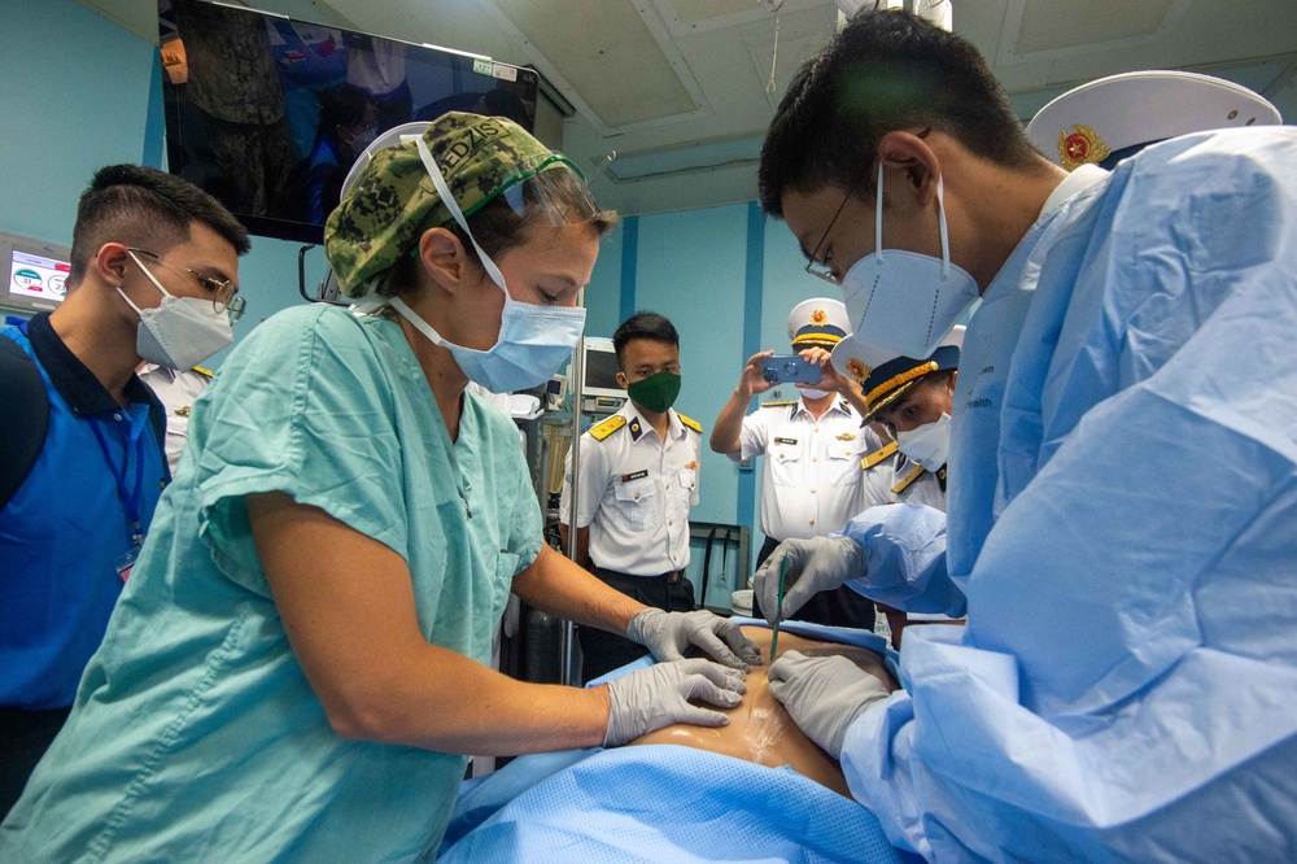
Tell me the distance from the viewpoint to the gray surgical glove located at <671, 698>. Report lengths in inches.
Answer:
29.0 inches
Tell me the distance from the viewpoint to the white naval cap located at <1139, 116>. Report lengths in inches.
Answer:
29.3 inches
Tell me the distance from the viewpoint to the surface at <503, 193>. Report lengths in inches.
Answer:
28.0 inches
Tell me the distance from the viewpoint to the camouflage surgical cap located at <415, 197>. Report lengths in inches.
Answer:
27.7 inches
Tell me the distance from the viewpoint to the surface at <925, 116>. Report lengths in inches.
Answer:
25.6 inches
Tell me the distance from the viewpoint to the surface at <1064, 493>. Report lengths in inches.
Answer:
18.1 inches
